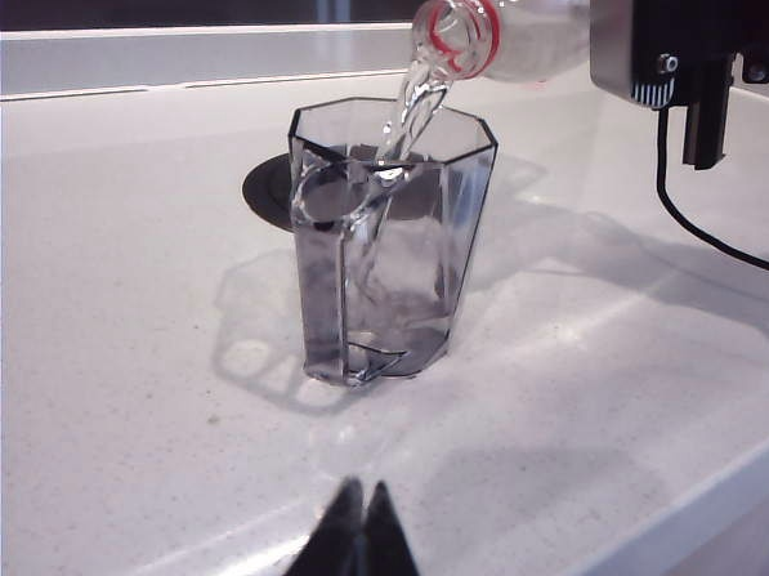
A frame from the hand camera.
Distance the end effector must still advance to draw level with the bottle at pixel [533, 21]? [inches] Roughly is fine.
Approx. 7in.
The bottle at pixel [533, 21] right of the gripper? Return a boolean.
True
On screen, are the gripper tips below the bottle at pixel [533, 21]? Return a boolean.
True.
